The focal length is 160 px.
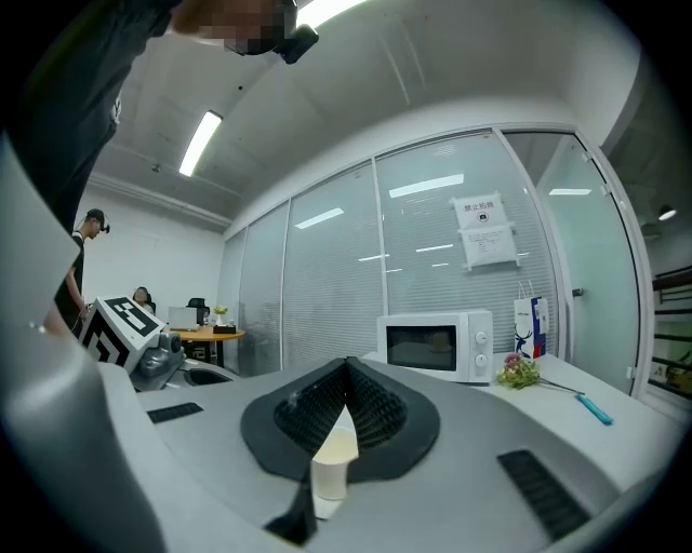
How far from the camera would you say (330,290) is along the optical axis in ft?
4.291

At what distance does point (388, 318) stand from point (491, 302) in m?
0.643

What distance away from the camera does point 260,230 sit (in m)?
2.124

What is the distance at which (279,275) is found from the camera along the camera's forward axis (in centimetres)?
169.3

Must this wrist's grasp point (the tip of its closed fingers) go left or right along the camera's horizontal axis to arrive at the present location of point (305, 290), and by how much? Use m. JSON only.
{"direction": "left", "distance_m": 0.361}

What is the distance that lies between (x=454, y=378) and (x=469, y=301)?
527 mm

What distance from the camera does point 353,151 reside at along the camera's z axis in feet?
4.709

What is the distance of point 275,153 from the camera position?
2.278 meters

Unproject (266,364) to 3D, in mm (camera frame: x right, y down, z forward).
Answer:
(-914, 1002, 1645)

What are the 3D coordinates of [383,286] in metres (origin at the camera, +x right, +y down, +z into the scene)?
(0.249, 0.062, 1.076)

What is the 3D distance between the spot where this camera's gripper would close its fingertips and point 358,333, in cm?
108.0

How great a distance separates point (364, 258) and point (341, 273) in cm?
22.7

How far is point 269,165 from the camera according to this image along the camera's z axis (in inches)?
95.91

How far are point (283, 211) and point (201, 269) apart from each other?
7.472ft

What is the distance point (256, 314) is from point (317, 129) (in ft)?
8.979

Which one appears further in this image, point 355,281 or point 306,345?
point 306,345

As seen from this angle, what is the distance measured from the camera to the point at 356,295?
1.182 m

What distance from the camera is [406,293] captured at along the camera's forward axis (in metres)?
1.000

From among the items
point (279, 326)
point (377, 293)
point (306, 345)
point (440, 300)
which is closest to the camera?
point (440, 300)

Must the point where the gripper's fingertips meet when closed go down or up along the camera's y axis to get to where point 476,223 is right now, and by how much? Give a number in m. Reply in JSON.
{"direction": "up", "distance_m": 0.385}

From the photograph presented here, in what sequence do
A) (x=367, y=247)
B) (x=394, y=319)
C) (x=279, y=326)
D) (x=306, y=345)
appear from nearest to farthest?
(x=394, y=319) → (x=367, y=247) → (x=306, y=345) → (x=279, y=326)

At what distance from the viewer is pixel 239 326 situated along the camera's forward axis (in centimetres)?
207.0

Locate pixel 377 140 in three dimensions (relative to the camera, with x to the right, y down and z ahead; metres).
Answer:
(0.308, -1.325, 1.299)

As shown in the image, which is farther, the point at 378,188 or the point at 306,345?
the point at 306,345

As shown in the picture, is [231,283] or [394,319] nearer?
[394,319]

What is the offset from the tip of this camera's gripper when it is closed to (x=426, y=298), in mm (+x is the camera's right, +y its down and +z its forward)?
(495, 75, 823)

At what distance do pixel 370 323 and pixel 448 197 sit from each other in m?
1.013
